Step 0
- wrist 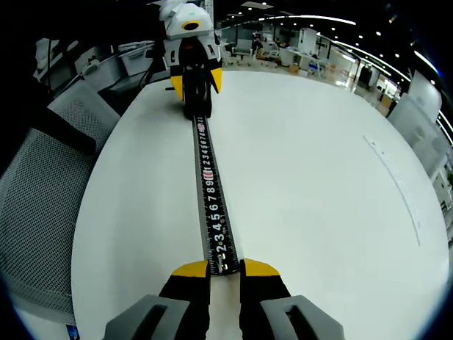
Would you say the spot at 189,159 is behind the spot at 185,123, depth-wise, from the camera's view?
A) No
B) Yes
A)
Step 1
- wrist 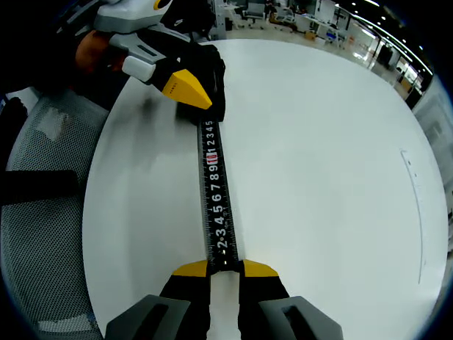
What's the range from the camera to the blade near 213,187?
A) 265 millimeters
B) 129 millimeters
B)
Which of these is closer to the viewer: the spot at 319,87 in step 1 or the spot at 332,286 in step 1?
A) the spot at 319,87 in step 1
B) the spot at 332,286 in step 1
B)
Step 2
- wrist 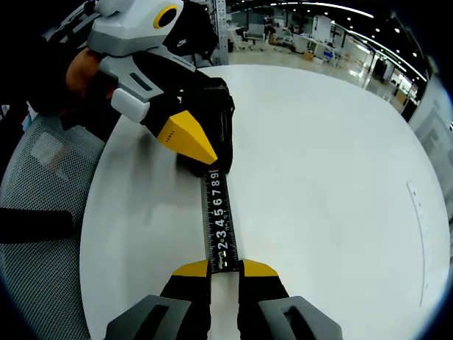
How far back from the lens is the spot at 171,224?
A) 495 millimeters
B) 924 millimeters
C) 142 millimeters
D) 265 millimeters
C)
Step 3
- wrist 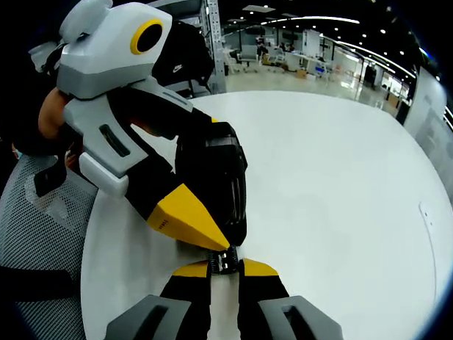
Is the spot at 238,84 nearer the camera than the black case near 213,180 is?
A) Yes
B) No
B)
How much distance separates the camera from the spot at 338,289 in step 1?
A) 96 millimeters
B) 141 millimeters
A)
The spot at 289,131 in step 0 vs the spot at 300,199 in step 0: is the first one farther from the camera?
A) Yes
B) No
A)
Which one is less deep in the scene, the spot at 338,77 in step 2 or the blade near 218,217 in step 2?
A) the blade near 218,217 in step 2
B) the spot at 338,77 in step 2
A)
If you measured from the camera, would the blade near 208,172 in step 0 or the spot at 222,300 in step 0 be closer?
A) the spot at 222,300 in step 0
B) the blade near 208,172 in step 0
A)
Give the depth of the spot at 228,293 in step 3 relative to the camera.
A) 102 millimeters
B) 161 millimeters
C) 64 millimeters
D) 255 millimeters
A)
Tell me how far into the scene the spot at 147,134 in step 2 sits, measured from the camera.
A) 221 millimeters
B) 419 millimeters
A)
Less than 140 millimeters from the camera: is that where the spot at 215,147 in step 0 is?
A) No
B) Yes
A)
